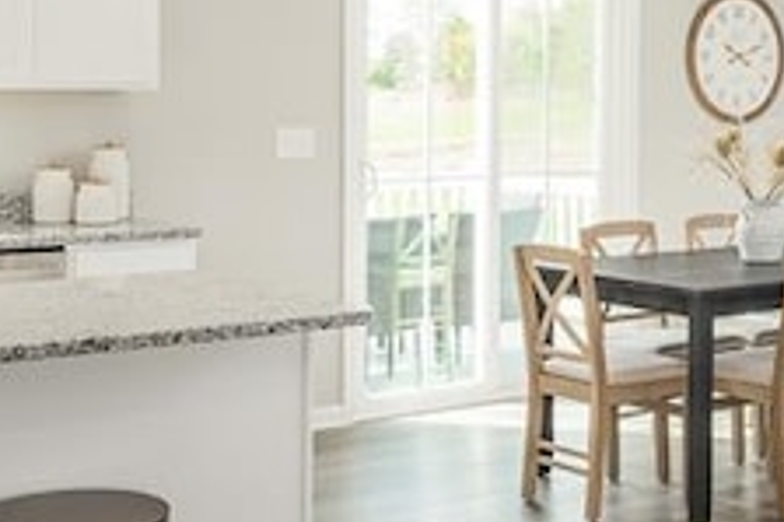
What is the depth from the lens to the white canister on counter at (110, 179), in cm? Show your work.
Opposite edges: (107, 142), (112, 223)
Physical size parallel to the image plane ≈ 29.3 cm
Apparent size = sqrt((112 - 107)^2 + (223 - 142)^2) = 81 px
Focal length ≈ 1580 px
Depth = focal length * physical size / apparent size = 1580 * 29.3 / 81 = 571.5 cm
